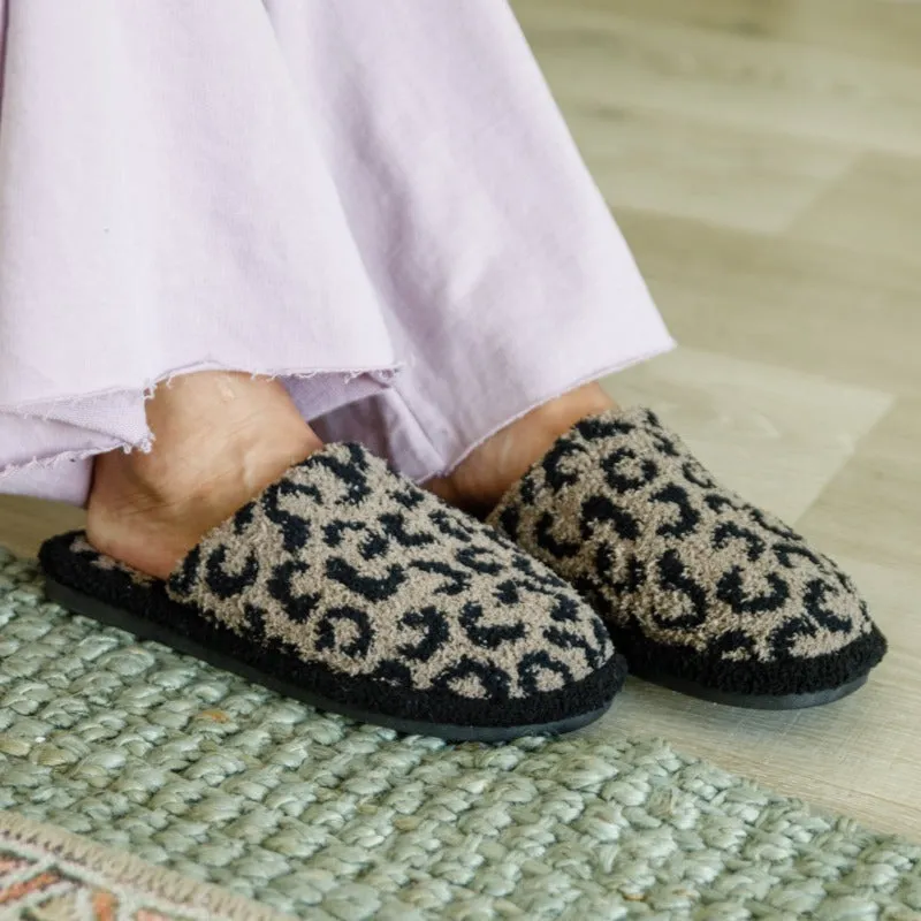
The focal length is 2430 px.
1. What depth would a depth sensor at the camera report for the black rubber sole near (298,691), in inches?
roughly 40.3 in
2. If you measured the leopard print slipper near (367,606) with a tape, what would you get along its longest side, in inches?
roughly 9.7 in
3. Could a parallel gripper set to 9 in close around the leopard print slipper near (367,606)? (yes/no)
yes
